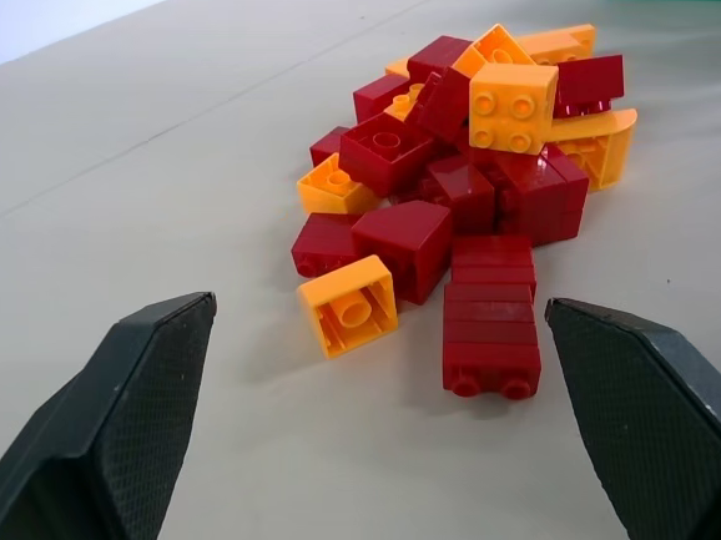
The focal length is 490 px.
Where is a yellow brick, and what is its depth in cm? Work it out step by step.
Pixel: (349, 302)
Endpoints: (310, 324), (392, 287)
Span in pixels = √((392 − 310)² + (324 − 287)²) = 90 px
True span ≈ 3.2 cm
Distance = focal length × true span / span in pixels = 490 × 3.2 / 90 = 17.4 cm
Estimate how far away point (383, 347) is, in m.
0.181
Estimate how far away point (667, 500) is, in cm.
6.5
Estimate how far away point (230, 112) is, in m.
0.359
